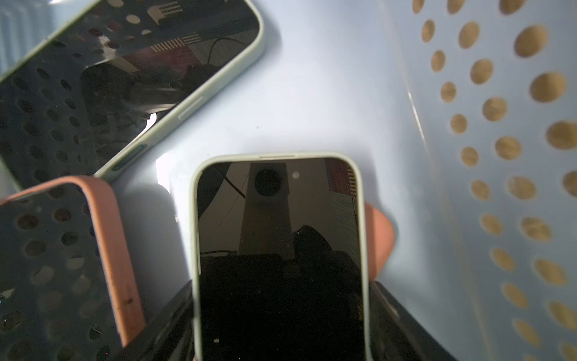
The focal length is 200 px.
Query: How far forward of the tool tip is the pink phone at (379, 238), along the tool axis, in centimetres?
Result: Roughly 1.0 centimetres.
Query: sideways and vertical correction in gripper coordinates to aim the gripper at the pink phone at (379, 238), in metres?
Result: 0.043 metres right; 0.023 metres up.
